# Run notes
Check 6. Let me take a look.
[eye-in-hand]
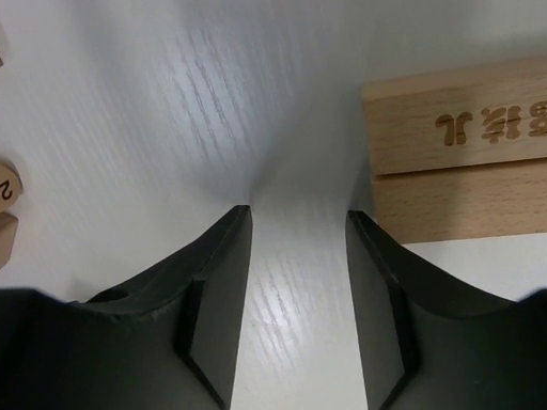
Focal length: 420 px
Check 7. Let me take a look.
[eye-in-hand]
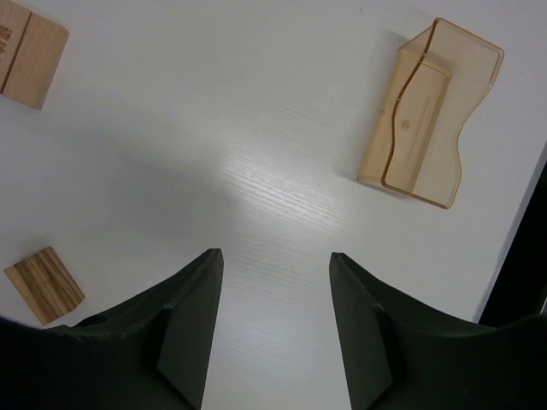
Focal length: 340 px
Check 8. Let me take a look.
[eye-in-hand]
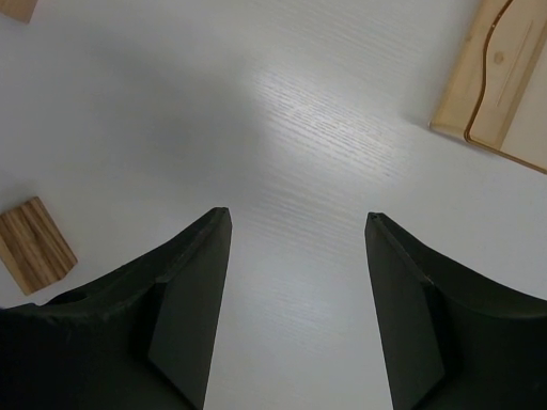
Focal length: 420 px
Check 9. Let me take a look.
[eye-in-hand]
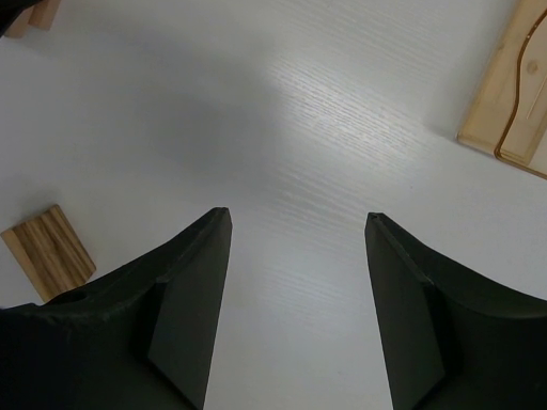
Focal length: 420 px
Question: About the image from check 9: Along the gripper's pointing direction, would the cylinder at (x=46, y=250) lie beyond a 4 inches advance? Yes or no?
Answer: No.

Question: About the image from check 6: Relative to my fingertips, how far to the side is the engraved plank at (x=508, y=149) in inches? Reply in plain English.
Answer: Just about 2.4 inches right.

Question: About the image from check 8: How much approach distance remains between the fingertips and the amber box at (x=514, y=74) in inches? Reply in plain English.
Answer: Close to 8.1 inches.

